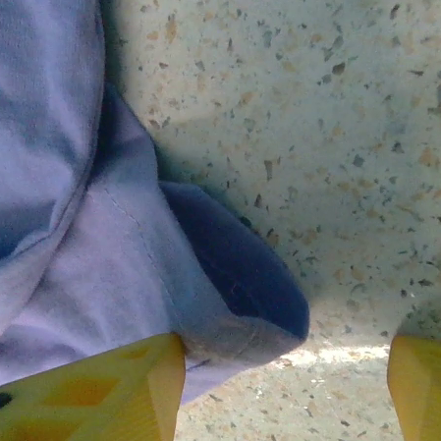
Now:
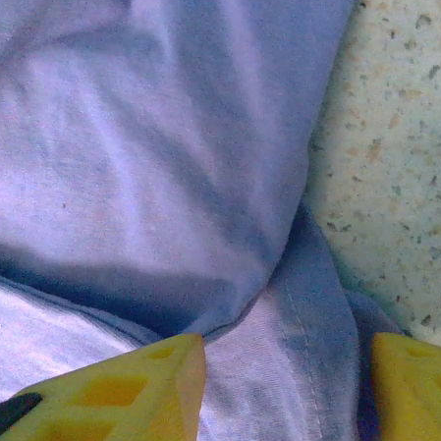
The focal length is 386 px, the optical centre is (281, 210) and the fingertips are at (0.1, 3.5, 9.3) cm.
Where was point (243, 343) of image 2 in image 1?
[80, 257]
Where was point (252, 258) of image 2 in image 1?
[58, 162]
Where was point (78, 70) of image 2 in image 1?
out of view
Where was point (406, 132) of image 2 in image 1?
out of view
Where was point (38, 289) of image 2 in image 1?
out of view
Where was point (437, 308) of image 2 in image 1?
[265, 185]
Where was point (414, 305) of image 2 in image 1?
[244, 188]
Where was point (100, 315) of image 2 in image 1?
out of view
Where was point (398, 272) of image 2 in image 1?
[222, 155]
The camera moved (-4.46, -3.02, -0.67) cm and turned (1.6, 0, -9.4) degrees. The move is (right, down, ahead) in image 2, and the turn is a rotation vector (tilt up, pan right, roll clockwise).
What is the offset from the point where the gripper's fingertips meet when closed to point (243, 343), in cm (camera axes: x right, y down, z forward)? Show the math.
Match in image 1: (80, 257)
Lens distortion: small
Corrected for the turn = (80, 257) rotated by (-1.6, 0, 9.4) degrees = (74, 234)
Disparity in x = 74 - 243 = -169 px
Pixels from centre = 74 - 281 = -207 px
Depth = (focal length * move right - pixels from centre * move ahead) / disparity = (386 * (-4.46) - (-207) * (-0.67)) / (-169) = (-1721.56 - 138.69) / (-169) = -1860.25 / (-169) = 11.0 cm
Right of the camera = (x - centre x) * depth / focal length = (243 - 281) * 11.0 / 386 = -1.1 cm
Down from the camera = (y - centre y) * depth / focal length = (343 - 210) * 11.0 / 386 = 3.8 cm
From the fingertips = (right, down, depth) - fingertips = (-1.1, 3.8, 11.0) - (0.1, 3.5, 9.3) = (-1.2, 0.3, 1.7) cm
Would the fingertips close on that exact spot? maybe
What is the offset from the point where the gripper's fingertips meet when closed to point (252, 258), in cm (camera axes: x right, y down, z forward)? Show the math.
Match in image 1: (58, 162)
Lens distortion: small
Corrected for the turn = (58, 162) rotated by (-1.6, 0, 9.4) degrees = (69, 137)
Disparity in x = 69 - 252 = -183 px
Pixels from centre = 69 - 281 = -212 px
Depth = (focal length * move right - pixels from centre * move ahead) / disparity = (386 * (-4.46) - (-212) * (-0.67)) / (-183) = (-1721.56 - 142.04) / (-183) = -1863.6 / (-183) = 10.2 cm
Right of the camera = (x - centre x) * depth / focal length = (252 - 281) * 10.2 / 386 = -0.8 cm
Down from the camera = (y - centre y) * depth / focal length = (258 - 210) * 10.2 / 386 = 1.3 cm
From the fingertips = (right, down, depth) - fingertips = (-0.8, 1.3, 10.2) - (0.1, 3.5, 9.3) = (-0.9, -2.2, 0.9) cm
Would the fingertips close on that exact spot? no
